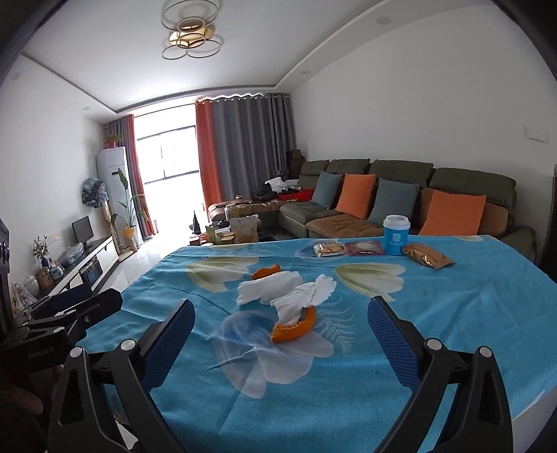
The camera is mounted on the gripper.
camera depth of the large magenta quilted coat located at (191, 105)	Not in frame
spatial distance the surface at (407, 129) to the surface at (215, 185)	325 centimeters
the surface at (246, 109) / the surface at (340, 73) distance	203 centimeters
